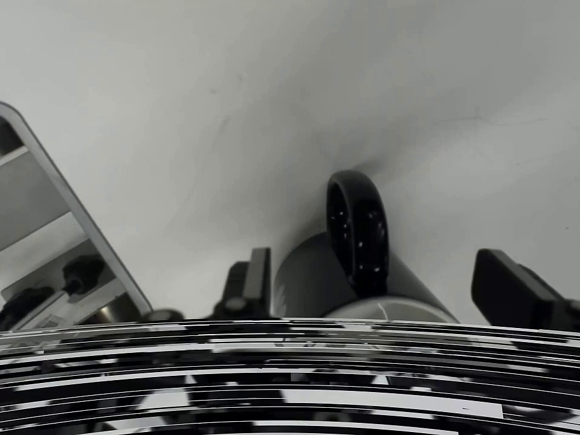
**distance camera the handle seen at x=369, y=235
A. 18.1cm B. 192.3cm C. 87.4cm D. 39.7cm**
A

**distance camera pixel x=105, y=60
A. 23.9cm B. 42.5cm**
A

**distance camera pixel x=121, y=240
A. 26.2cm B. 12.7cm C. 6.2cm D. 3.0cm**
A

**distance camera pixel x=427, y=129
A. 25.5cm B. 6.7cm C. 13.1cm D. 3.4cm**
A

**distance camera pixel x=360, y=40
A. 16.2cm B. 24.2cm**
B

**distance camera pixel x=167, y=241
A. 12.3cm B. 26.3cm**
B

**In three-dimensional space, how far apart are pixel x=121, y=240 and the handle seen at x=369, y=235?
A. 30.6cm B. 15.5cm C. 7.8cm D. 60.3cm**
B

